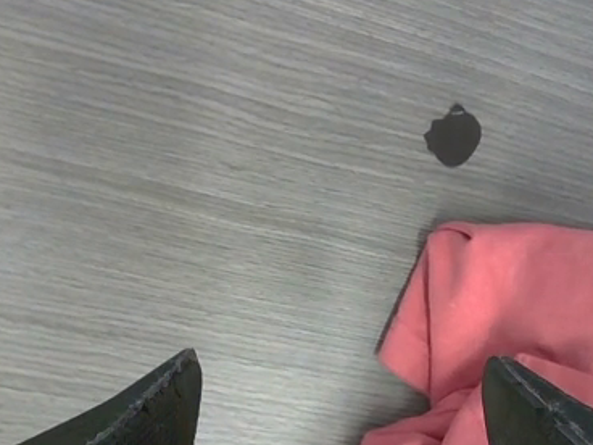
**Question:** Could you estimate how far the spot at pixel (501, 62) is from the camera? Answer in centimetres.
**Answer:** ~30.8 cm

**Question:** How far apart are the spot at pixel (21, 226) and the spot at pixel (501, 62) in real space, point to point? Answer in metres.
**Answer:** ~0.232 m

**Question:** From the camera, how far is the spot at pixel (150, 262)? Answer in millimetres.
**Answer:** ~288 mm

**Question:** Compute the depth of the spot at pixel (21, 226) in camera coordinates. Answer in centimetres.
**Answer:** ~28.0 cm

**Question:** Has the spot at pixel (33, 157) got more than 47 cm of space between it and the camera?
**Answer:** nope

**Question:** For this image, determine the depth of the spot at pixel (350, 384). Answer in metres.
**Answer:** ~0.302 m

